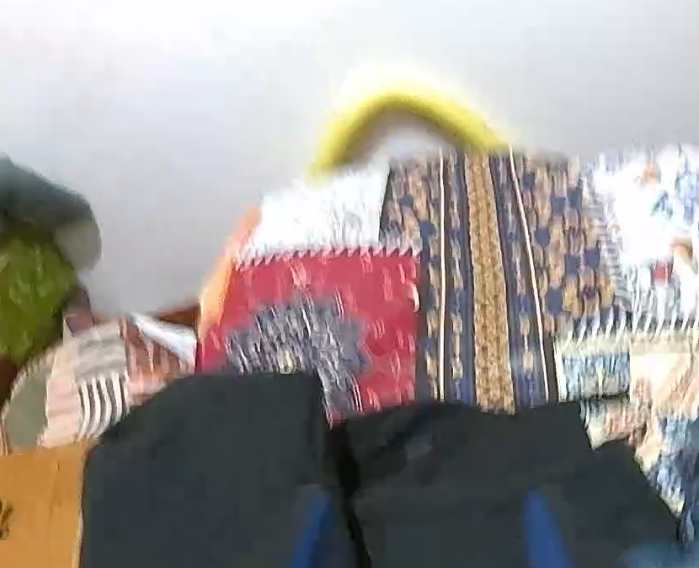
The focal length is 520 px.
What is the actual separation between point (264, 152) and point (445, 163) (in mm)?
803

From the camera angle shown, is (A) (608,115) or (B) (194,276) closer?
(A) (608,115)

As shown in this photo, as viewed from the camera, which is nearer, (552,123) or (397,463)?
(397,463)

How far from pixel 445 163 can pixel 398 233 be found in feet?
0.396

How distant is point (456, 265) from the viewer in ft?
1.302

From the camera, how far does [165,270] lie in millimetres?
1435

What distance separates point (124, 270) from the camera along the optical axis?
4.722ft

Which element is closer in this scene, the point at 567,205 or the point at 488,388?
the point at 488,388

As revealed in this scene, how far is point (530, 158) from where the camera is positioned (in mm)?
473

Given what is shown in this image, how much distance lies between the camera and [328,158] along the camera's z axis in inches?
46.56

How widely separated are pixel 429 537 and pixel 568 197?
32.3cm

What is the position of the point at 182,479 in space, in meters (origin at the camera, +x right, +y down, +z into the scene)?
(-0.082, 0.089, 0.226)

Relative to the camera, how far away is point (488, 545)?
0.674 feet

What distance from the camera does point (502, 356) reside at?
1.124 feet

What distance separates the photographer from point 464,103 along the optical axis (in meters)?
1.101

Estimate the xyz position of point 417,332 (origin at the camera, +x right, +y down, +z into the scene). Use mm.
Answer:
(47, 34, 360)

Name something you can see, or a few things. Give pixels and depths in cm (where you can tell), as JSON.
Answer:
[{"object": "yellow hoop", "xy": [402, 113]}, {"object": "black garment", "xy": [209, 501], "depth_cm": 21.5}]

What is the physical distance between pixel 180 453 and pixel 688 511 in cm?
23.8
